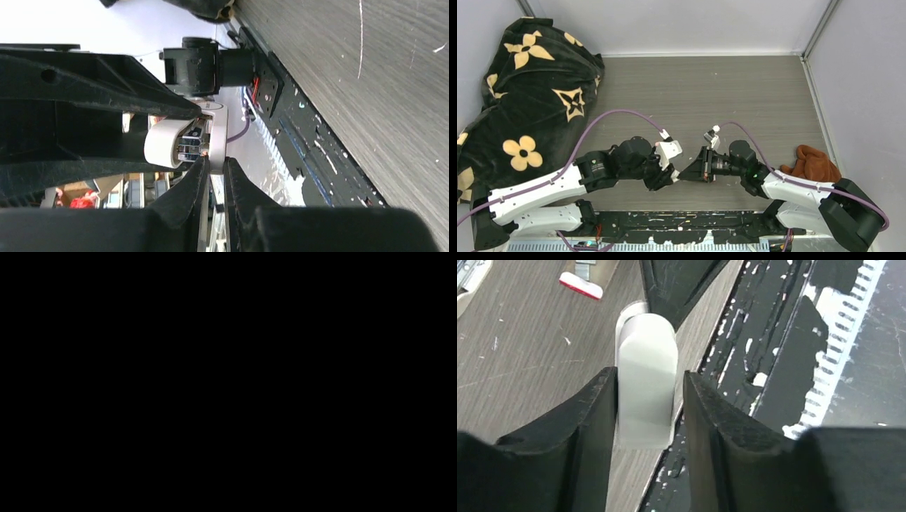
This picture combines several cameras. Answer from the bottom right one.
The gripper tips — how far from the white stapler @ [647, 357]?
(A) 2.4 cm
(B) 0.8 cm
(C) 1.4 cm
Answer:
(A)
